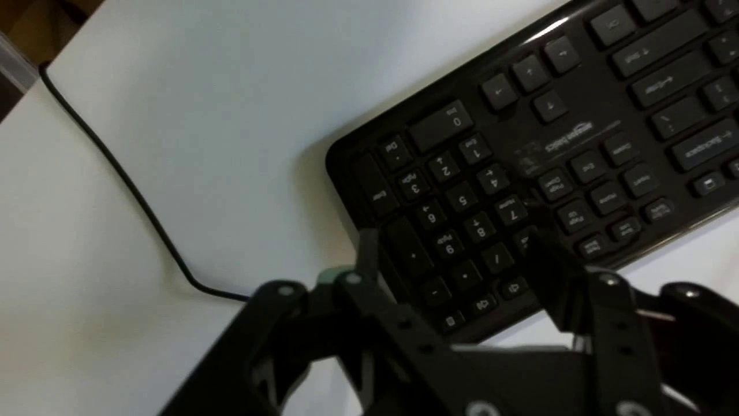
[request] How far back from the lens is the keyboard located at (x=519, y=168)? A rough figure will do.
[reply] 228 mm.
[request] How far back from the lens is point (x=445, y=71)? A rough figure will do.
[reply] 247 mm.
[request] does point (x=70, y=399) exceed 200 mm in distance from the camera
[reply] Yes.
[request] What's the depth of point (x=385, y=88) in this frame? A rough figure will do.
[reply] 251 mm.
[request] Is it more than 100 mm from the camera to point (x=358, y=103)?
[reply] Yes.
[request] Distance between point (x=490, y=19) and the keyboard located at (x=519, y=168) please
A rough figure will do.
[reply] 89 mm.
